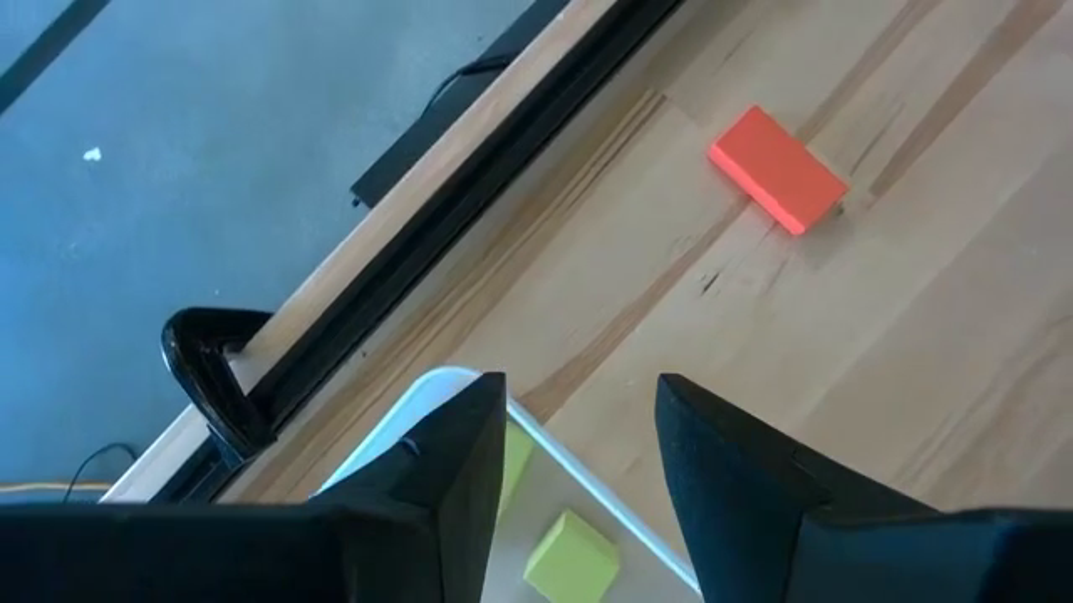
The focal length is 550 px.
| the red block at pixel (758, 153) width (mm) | 33 |
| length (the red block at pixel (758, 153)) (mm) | 60 |
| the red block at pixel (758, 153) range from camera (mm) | 258 |
